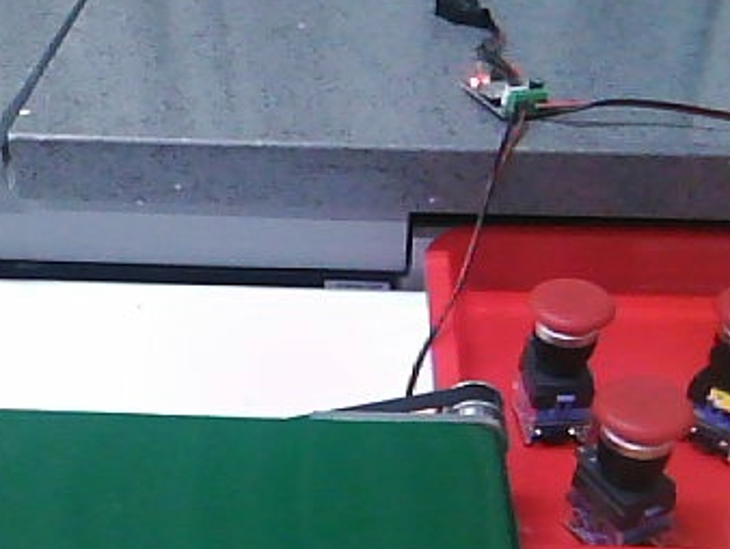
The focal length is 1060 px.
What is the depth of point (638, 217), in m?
0.57
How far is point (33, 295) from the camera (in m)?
0.62
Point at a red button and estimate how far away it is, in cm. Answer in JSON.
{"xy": [569, 305], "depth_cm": 47.1}
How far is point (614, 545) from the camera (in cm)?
43.9
